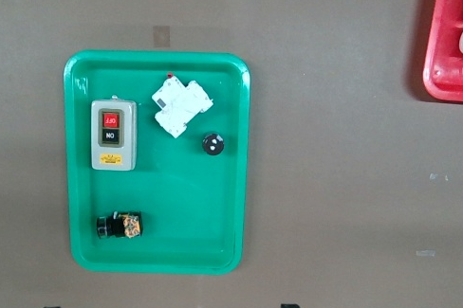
The physical width of the green tray at <80, 245> comes out to 26.3 centimeters.
